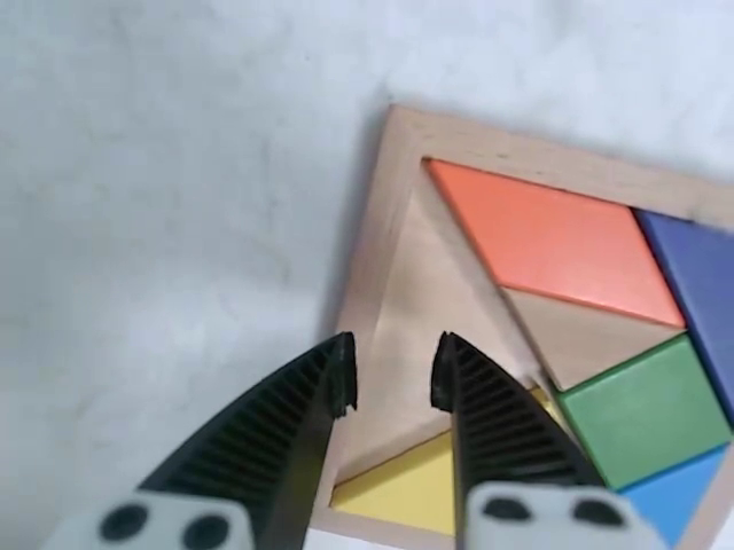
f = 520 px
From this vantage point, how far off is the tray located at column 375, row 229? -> Somewhere near 0.124 m.
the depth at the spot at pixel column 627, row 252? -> About 0.120 m from the camera.
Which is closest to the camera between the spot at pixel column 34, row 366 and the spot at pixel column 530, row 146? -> It's the spot at pixel column 530, row 146.
